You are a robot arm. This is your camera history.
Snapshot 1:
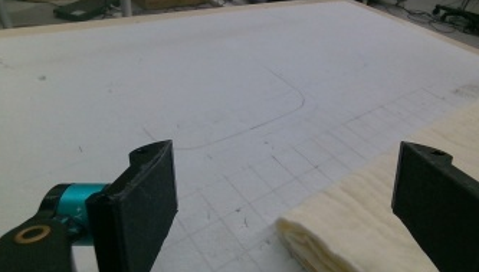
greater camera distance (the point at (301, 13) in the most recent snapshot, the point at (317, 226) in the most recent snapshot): the point at (301, 13) in the most recent snapshot
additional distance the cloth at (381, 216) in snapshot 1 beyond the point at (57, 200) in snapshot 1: 7.7 cm
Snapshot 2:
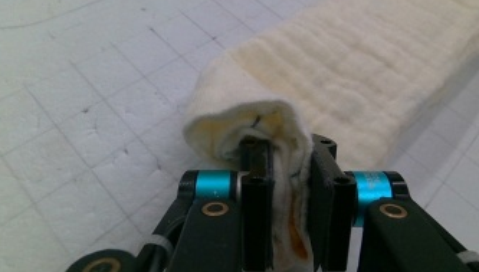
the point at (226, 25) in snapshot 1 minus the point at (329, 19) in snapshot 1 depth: -6.9 cm
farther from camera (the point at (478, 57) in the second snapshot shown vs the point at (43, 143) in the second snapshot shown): the point at (478, 57) in the second snapshot shown
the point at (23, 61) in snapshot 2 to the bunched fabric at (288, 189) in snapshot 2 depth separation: 5.1 cm
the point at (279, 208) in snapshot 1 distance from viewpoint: 18.3 cm
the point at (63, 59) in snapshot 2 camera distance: 14.0 cm
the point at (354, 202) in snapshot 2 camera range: 7.3 cm
